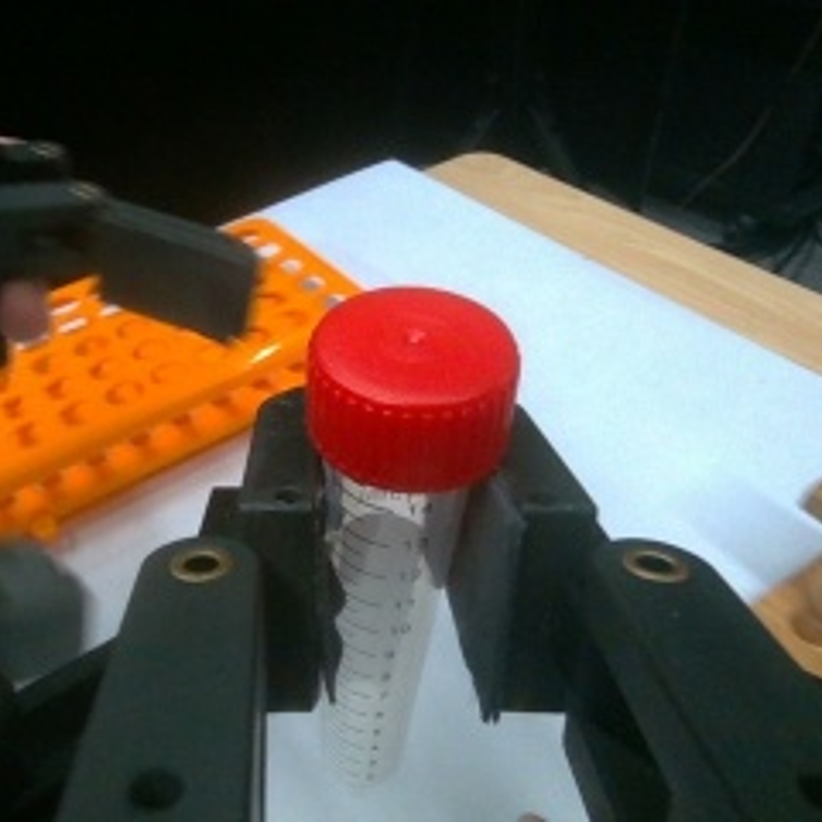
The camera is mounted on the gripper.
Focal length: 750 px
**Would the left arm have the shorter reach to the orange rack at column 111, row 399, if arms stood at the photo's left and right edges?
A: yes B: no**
A: yes

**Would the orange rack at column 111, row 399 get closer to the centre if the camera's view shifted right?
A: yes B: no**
B: no

